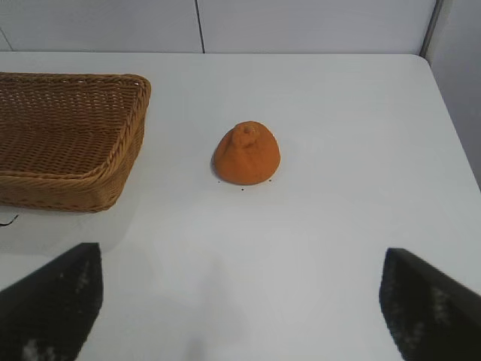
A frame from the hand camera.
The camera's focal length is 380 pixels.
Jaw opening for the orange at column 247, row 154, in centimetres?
8.4 centimetres.

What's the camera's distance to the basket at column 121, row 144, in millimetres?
418 millimetres.

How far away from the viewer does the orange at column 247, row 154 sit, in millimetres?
439 millimetres.

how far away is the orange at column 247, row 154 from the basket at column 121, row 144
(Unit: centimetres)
13.9 centimetres.

